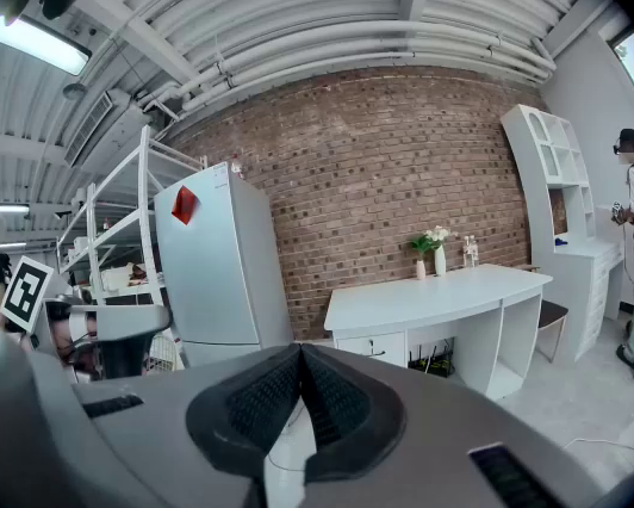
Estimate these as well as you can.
The distance between the lens and the spot at column 219, row 287 is seven hundred forty-six millimetres.
The distance separating the spot at column 296, row 227 and the spot at column 372, row 304 is roughly seven hundred sixty-two millimetres.
The distance from the camera to the spot at column 150, row 153 is seven hundred seventy-nine millimetres.
The camera is separated from the spot at column 299, row 258 by one thousand three hundred thirty-three millimetres.
Compared with the spot at column 218, row 206, the spot at column 296, row 227 is farther from the lens by six hundred millimetres.
Along the camera's viewing axis, the spot at column 427, row 256 is one thousand two hundred thirteen millimetres out.
